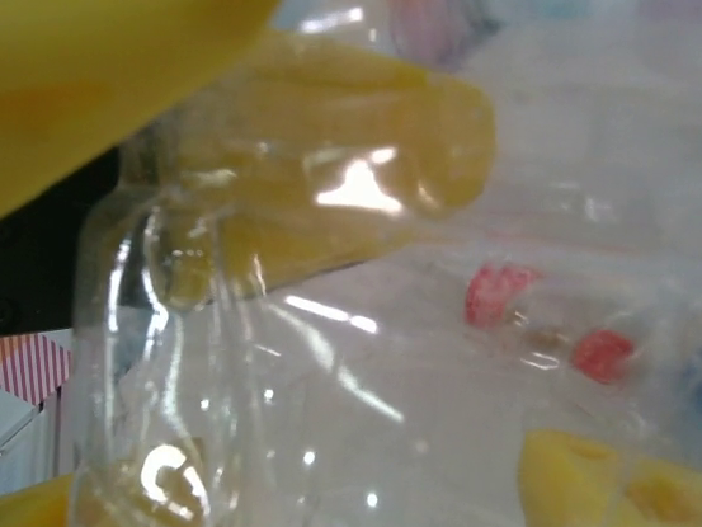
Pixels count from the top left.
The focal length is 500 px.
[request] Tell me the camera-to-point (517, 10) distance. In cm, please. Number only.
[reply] 65.4
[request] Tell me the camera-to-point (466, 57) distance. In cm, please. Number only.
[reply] 65.7
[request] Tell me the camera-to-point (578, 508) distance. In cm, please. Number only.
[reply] 6.8
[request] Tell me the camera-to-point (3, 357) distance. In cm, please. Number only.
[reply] 61.0
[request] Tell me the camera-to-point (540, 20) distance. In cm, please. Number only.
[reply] 61.4
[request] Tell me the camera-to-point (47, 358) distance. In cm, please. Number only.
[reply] 63.6
